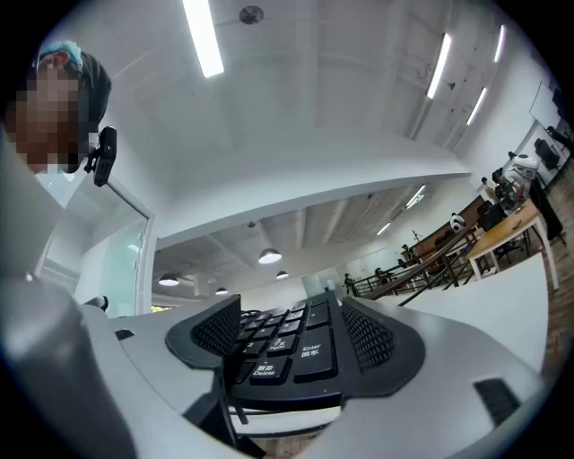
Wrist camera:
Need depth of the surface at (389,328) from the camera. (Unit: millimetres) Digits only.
39
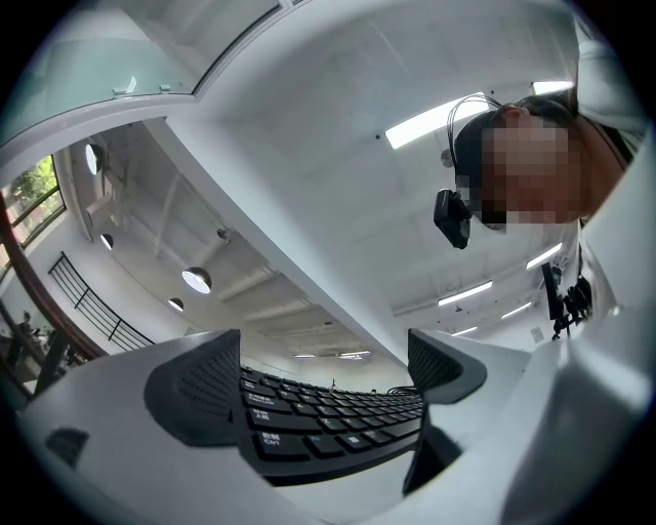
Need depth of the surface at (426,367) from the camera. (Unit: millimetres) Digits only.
79
